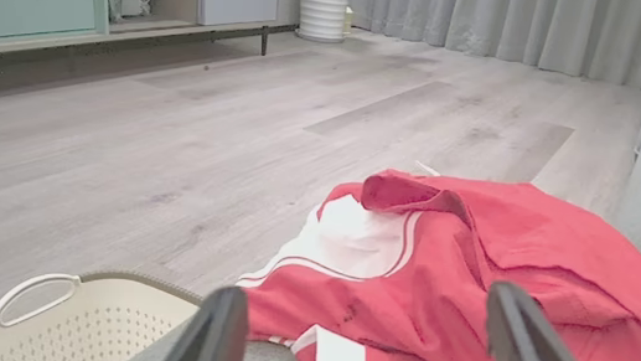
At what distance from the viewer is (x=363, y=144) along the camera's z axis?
1.91m

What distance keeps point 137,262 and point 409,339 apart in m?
0.91

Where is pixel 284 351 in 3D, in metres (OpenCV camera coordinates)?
(-0.020, 0.095, 0.331)

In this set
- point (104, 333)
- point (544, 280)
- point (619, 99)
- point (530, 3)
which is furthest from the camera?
point (530, 3)

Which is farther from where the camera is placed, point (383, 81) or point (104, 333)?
point (383, 81)

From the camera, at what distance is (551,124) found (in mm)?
2448

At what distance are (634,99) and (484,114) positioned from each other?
4.178 feet

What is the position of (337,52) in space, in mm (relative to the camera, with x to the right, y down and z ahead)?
(99, -679, 3364)

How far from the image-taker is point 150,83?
90.58 inches

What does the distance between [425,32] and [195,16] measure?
1.98 metres

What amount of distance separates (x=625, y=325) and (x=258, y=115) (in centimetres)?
184.8

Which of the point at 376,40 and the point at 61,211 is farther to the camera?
the point at 376,40

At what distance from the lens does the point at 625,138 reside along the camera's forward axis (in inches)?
94.62

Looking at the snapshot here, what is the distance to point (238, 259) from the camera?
45.83 inches

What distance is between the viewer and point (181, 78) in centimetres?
242.5

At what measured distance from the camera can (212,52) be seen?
294.6cm

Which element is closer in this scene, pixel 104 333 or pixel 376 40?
pixel 104 333

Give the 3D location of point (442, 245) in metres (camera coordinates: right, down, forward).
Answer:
(0.064, 0.034, 0.314)

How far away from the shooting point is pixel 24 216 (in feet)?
4.08

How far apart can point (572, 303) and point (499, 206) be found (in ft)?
0.31

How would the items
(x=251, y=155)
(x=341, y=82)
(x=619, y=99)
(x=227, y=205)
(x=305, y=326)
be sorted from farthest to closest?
(x=619, y=99)
(x=341, y=82)
(x=251, y=155)
(x=227, y=205)
(x=305, y=326)

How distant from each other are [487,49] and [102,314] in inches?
140.88

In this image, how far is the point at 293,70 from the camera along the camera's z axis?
110.44 inches
